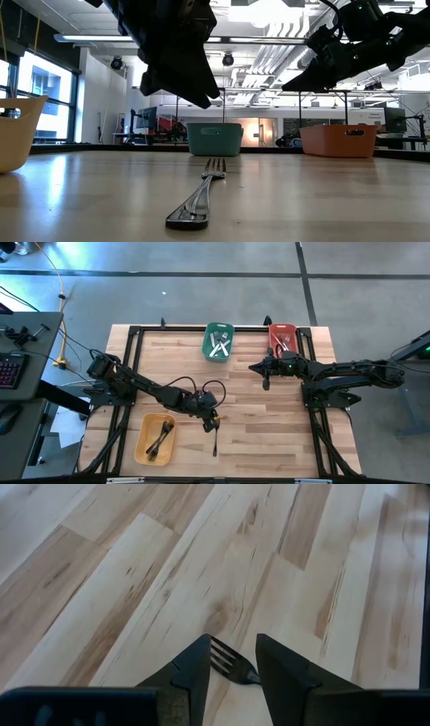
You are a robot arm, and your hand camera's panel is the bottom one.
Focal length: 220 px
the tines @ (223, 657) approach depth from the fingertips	6.5cm
